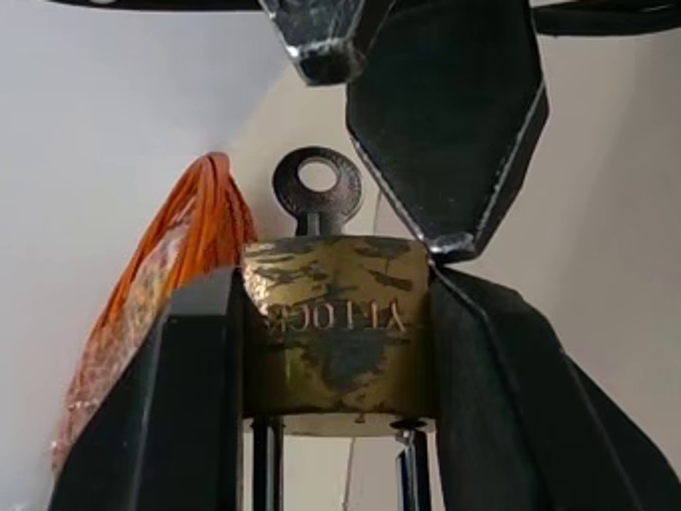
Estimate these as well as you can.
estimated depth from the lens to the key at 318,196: 10.5cm
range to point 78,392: 62.8cm
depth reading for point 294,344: 9.1cm
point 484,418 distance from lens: 7.5cm
